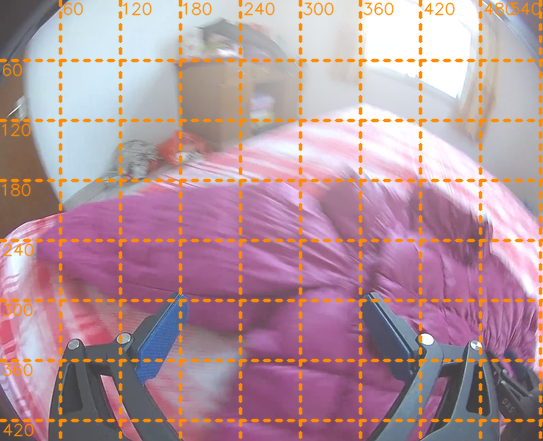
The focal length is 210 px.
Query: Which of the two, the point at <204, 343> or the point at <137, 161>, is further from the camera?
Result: The point at <137, 161>.
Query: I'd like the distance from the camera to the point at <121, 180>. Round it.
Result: 124 centimeters.
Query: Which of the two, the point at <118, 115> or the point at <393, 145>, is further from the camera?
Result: The point at <118, 115>.
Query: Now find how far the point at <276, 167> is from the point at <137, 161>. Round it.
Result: 145 centimeters.
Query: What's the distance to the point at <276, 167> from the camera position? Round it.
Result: 31 centimeters.
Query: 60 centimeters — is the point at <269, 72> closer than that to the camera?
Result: No.
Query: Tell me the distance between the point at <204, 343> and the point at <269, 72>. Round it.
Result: 185 centimeters.
